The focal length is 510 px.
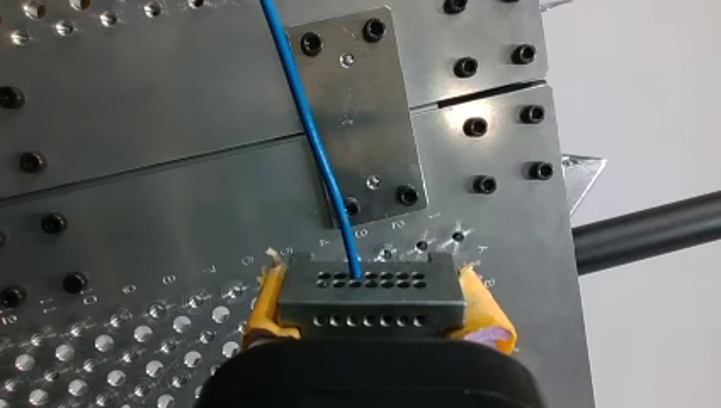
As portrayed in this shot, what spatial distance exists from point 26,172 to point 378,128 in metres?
0.167

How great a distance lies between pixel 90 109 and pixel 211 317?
0.379 feet

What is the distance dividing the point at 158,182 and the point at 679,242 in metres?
0.303

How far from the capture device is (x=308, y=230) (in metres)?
0.261

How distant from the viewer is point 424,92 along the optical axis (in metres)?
0.255

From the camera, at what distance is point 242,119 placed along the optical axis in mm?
248

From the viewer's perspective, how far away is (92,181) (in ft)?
0.806

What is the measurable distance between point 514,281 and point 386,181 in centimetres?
9.1

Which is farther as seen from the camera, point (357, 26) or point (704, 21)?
point (704, 21)

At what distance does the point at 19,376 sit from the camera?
259 mm

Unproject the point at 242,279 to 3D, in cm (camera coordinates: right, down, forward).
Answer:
(-6.2, 3.1, 26.3)

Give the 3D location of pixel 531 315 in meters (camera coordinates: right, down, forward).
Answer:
(0.093, 0.054, 0.284)

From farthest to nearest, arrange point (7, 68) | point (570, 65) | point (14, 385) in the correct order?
1. point (570, 65)
2. point (14, 385)
3. point (7, 68)

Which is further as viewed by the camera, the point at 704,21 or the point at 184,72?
the point at 704,21

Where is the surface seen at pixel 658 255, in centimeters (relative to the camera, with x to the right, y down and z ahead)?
(18.3, 2.3, 31.7)

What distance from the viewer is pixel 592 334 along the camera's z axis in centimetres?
32.4

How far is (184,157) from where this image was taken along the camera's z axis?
0.248 meters

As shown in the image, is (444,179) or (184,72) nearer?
(184,72)

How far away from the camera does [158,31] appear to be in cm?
23.7

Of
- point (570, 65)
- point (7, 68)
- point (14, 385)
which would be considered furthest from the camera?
point (570, 65)

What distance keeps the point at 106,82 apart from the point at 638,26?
0.290m

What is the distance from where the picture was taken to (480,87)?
0.844 feet

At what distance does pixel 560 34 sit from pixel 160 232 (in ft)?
0.794
